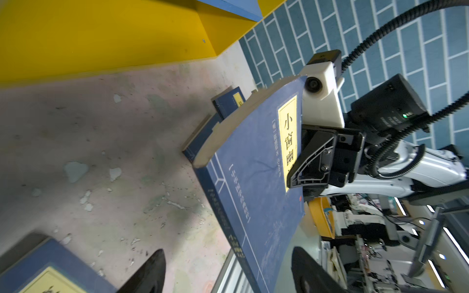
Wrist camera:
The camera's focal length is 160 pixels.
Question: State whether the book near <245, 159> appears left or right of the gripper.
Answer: To bring the tool in line with the book near <245, 159>, nudge it right.

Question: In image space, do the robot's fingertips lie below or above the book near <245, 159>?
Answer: The robot's fingertips appear below the book near <245, 159> in the image.

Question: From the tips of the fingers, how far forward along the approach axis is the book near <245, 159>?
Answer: Along the gripper's pointing direction, the book near <245, 159> lies ahead of the fingertips by 1 inch.

